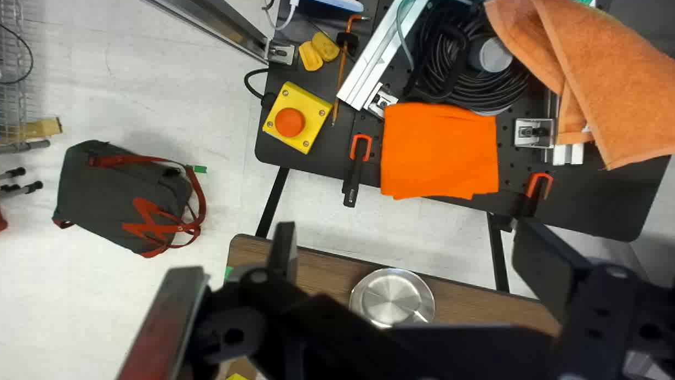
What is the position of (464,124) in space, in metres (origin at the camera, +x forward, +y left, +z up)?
(0.594, -0.188, 0.096)

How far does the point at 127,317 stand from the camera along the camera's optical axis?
157.7 cm

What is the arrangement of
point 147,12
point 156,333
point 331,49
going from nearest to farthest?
point 156,333 < point 331,49 < point 147,12

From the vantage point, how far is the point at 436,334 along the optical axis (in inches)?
3.74

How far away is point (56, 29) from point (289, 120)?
4.064 feet

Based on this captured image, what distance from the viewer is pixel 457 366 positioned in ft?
0.27

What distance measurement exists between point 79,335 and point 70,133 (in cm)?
81.2

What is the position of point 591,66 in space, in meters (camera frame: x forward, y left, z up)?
(0.502, -0.316, 0.153)

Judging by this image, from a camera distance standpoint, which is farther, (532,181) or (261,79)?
(261,79)

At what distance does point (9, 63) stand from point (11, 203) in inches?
20.25

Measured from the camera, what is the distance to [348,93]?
1.916 ft

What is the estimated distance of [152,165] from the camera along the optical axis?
1.37 metres

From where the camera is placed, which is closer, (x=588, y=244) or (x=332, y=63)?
(x=332, y=63)

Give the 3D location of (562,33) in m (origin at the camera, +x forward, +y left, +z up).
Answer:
(0.496, -0.276, 0.192)

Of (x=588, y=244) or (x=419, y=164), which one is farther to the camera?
(x=588, y=244)

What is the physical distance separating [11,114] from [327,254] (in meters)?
1.36

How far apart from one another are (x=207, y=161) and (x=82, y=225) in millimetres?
461

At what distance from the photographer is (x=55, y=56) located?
1357 mm

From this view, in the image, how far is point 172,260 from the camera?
1.51m

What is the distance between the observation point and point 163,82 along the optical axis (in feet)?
4.46

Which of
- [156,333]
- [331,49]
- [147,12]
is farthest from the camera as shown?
[147,12]

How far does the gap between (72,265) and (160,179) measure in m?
0.59

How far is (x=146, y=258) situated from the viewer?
4.996ft
